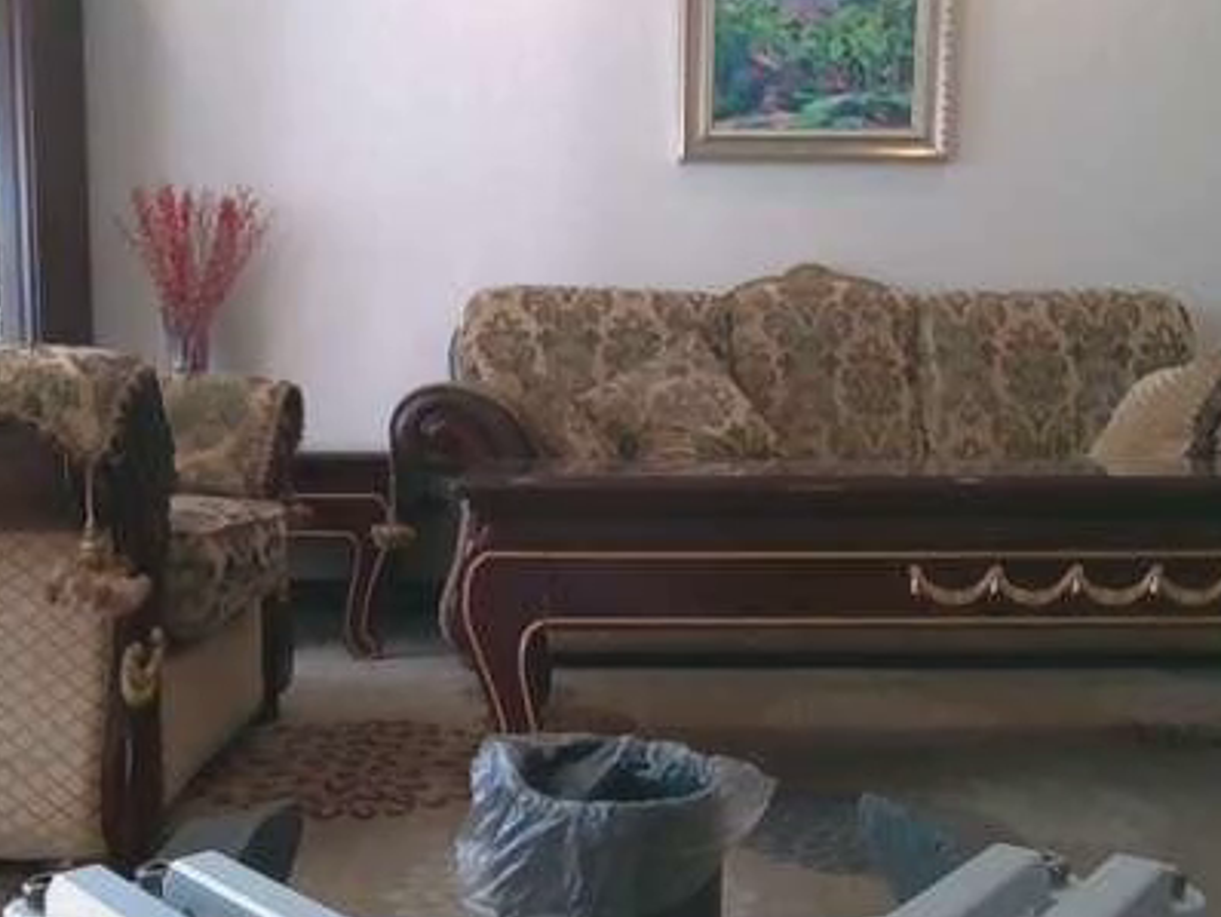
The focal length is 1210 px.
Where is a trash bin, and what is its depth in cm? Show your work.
Location: (584, 826)
Edges: (464, 829), (750, 829)
Size in pixels = 750 - 464 = 286 px
Real size ≈ 25.7 cm
Depth = focal length * real size / size in pixels = 1210 * 25.7 / 286 = 108.7 cm
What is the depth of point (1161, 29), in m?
3.56
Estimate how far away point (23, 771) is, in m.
1.45
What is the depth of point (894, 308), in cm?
341.1
